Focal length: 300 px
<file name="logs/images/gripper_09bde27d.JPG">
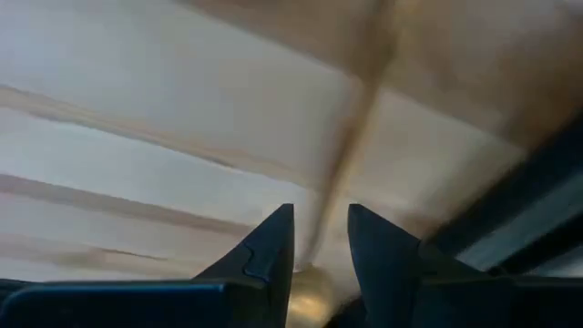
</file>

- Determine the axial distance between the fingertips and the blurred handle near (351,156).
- 2.1cm
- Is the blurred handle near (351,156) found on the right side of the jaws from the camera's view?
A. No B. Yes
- B. Yes
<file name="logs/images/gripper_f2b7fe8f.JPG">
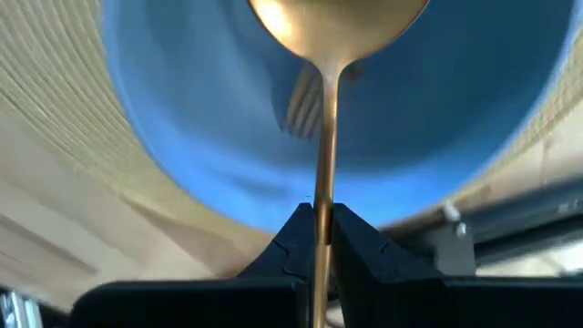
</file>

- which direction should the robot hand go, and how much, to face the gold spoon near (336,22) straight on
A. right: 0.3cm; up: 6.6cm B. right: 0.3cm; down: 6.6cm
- A. right: 0.3cm; up: 6.6cm
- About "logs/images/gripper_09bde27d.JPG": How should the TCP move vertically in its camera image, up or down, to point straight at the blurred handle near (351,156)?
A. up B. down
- A. up
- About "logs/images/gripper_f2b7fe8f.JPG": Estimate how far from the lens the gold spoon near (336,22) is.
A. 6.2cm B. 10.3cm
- B. 10.3cm
